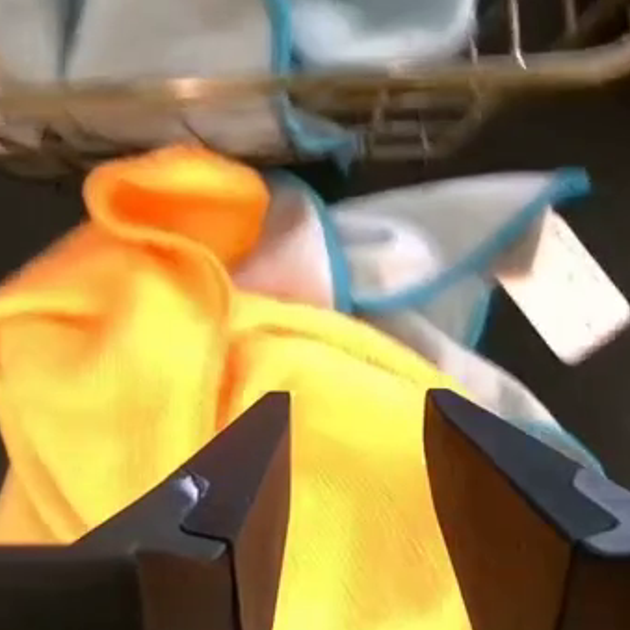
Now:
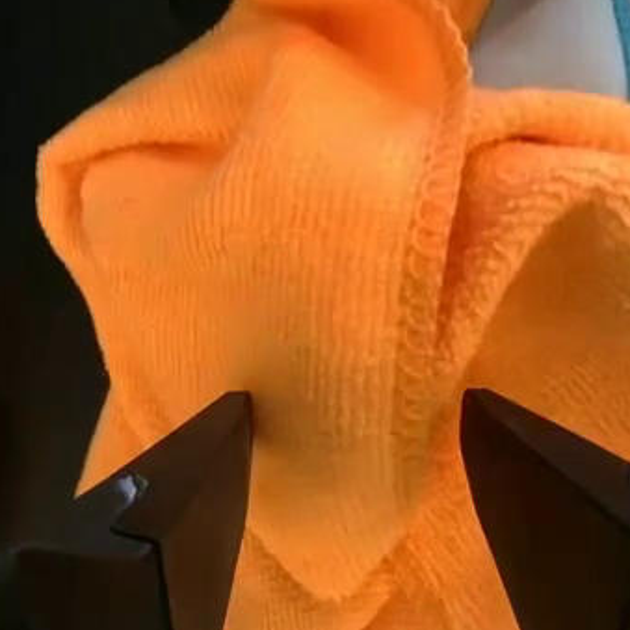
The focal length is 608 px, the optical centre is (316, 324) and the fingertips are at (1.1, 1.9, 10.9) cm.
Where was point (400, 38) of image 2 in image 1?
[197, 271]
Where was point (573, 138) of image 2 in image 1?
[289, 331]
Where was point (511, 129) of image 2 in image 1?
[257, 326]
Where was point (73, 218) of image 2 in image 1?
out of view
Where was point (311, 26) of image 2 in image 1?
[147, 253]
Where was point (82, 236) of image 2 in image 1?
[0, 372]
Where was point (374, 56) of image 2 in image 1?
[183, 279]
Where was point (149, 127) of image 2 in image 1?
[49, 305]
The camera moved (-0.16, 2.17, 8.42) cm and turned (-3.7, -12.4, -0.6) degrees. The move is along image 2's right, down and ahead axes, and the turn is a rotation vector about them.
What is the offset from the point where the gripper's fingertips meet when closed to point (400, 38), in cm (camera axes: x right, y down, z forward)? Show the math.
Match in image 1: (197, 271)
Lens distortion: small
Corrected for the turn = (197, 271) rotated by (3.7, 12.4, 0.6) degrees = (330, 232)
Parallax in y = 232 - 38 = 194 px
Pixels from centre = 232 - 324 = -92 px
Depth = (focal length * move down - pixels from centre * move ahead) / parallax = (608 * 2.17 - (-92) * 8.42) / 194 = (1319.36 - (-774.64)) / 194 = 2094 / 194 = 10.8 cm
Right of the camera = (x - centre x) * depth / focal length = (400 - 316) * 10.8 / 608 = 1.5 cm
Down from the camera = (y - centre y) * depth / focal length = (38 - 324) * 10.8 / 608 = -5.1 cm
From the fingertips = (right, down, depth) - fingertips = (1.5, -5.1, 10.8) - (1.1, 1.9, 10.9) = (0.4, -7.0, -0.1) cm
Would closing now pinch that exact spot? no
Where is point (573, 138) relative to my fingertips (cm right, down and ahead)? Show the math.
Match in image 1: (289, 331)
Lens distortion: small
Corrected for the turn = (289, 331) rotated by (3.7, 12.4, 0.6) degrees = (422, 292)
Parallax in y = 292 - 138 = 154 px
Pixels from centre = 292 - 324 = -32 px
Depth = (focal length * move down - pixels from centre * move ahead) / parallax = (608 * 2.17 - (-32) * 8.42) / 154 = (1319.36 - (-269.44)) / 154 = 1588.8 / 154 = 10.3 cm
Right of the camera = (x - centre x) * depth / focal length = (573 - 316) * 10.3 / 608 = 4.4 cm
Down from the camera = (y - centre y) * depth / focal length = (138 - 324) * 10.3 / 608 = -3.2 cm
From the fingertips = (right, down, depth) - fingertips = (4.4, -3.2, 10.3) - (1.1, 1.9, 10.9) = (3.3, -5.1, -0.6) cm
Would closing now pinch that exact spot? no
